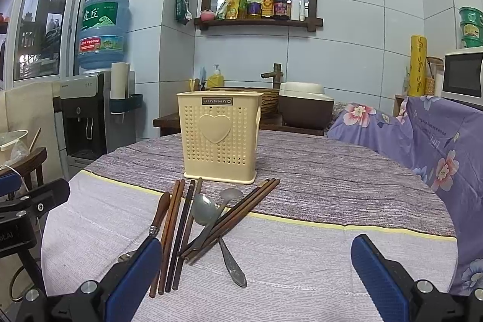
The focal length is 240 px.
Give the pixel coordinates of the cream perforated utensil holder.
219,137
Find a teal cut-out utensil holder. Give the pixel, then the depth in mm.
not found
